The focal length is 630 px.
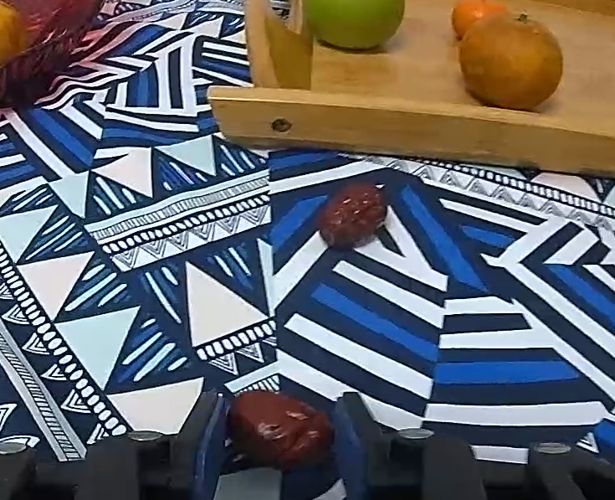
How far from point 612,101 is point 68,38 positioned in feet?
1.02

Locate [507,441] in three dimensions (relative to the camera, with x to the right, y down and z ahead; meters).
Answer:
(0.063, 0.059, 0.181)

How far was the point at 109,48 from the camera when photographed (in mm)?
369

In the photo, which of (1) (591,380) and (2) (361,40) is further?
(2) (361,40)

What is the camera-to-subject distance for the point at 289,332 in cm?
20.8

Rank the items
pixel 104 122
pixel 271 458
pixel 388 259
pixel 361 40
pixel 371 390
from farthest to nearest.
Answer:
pixel 361 40 → pixel 104 122 → pixel 388 259 → pixel 371 390 → pixel 271 458

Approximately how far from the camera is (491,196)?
26.1 cm

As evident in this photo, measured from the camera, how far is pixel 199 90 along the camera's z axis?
1.051ft

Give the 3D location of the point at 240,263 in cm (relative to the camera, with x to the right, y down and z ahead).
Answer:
(-2.5, 0.5, 22.9)

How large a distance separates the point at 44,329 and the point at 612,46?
1.331ft

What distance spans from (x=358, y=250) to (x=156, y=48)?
0.21 m

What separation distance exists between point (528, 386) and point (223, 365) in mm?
101

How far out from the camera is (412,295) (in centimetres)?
22.0

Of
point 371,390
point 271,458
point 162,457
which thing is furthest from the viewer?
point 371,390

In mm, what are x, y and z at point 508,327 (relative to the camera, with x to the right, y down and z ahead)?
(71, 27, 212)

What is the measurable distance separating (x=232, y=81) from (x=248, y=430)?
224 mm

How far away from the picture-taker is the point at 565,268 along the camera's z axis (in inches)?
9.15

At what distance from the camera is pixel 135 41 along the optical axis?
1.223 feet

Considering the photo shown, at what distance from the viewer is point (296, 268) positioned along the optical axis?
228mm

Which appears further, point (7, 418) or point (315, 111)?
point (315, 111)

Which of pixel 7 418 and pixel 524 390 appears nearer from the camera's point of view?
pixel 7 418

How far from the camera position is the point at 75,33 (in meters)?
0.32

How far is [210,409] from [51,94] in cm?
26.5
